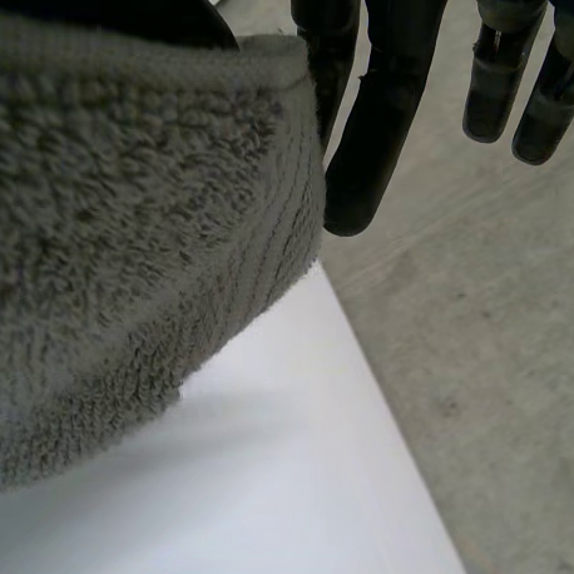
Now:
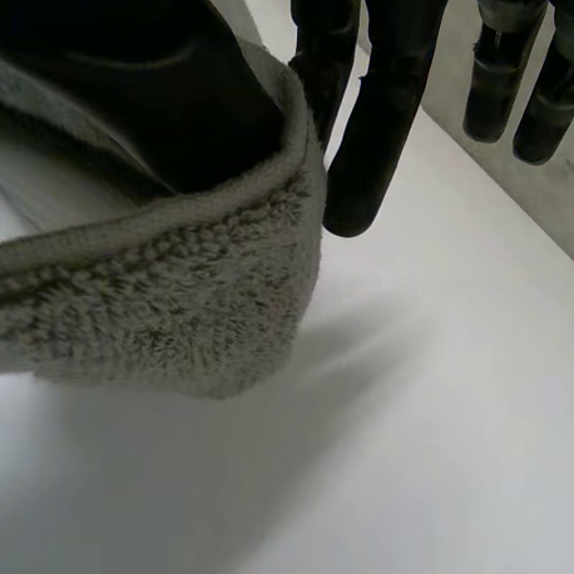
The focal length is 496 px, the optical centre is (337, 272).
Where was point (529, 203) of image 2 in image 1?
[407, 427]
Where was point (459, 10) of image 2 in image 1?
[393, 218]
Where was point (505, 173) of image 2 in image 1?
[393, 388]
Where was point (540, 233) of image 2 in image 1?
[407, 465]
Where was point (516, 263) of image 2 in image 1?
[363, 513]
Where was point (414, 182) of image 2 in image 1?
[284, 393]
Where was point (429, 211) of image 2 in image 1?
[285, 435]
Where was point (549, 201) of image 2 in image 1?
[426, 432]
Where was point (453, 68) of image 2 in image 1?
[373, 267]
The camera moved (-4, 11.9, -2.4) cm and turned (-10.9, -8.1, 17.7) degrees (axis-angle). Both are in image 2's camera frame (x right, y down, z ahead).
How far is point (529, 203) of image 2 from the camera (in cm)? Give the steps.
In image 1: (407, 427)
Lens distortion: small
Corrected for the turn = (407, 427) rotated by (10.9, 8.1, -17.7) degrees = (506, 294)
Shift in y = 294 − 203 = 91 px
Pixels from centre = 294 − 272 = 22 px
Depth = (focal length × move down − pixels from centre × move ahead) / shift = (496 × 11.9 − 22 × (-2.4)) / 91 = (5902.4 − (-52.8)) / 91 = 5955.2 / 91 = 65.4 cm
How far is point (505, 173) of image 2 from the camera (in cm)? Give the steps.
In image 1: (393, 388)
Lens distortion: small
Corrected for the turn = (393, 388) rotated by (10.9, 8.1, -17.7) degrees = (481, 262)
Shift in y = 262 − 173 = 89 px
Pixels from centre = 262 − 272 = -10 px
Depth = (focal length × move down − pixels from centre × move ahead) / shift = (496 × 11.9 − (-10) × (-2.4)) / 89 = (5902.4 − 24) / 89 = 5878.4 / 89 = 66.0 cm
